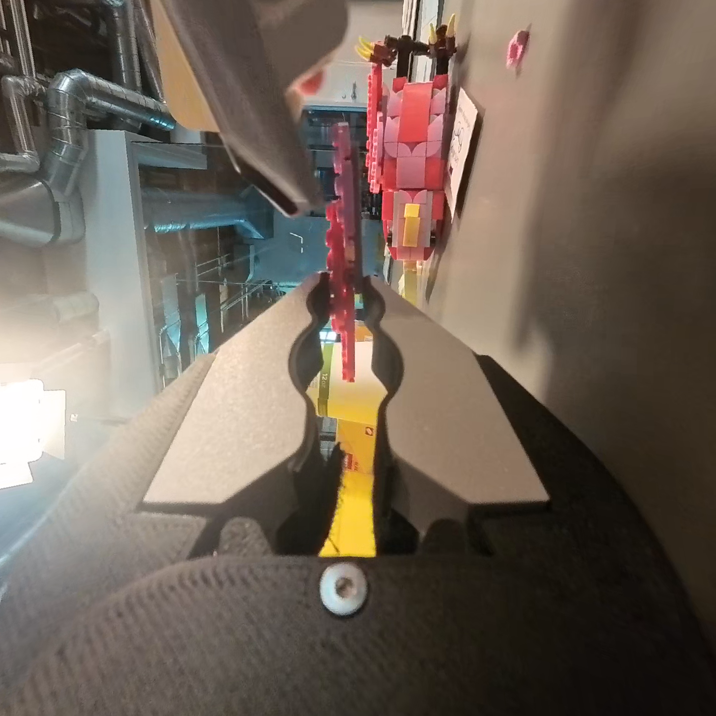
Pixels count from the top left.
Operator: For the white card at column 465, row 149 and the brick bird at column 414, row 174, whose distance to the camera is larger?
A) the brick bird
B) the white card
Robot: A
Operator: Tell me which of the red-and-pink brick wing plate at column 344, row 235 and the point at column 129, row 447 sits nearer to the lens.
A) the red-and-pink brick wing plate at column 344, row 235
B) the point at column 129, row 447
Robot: B
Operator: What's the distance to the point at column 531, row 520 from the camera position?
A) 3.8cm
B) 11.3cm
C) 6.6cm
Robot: C
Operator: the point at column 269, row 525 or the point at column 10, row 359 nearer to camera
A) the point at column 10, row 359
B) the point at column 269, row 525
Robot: B
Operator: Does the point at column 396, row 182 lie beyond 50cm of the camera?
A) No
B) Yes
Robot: A
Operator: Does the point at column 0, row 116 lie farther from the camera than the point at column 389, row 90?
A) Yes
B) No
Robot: A
